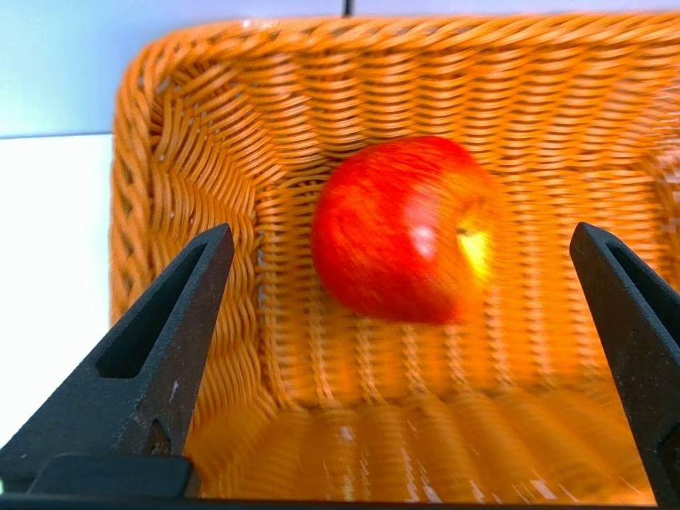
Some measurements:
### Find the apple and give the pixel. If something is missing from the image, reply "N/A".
(402, 231)

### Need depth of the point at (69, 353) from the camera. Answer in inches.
Around 9.4 inches.

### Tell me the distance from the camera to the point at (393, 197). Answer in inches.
Around 6.6 inches.

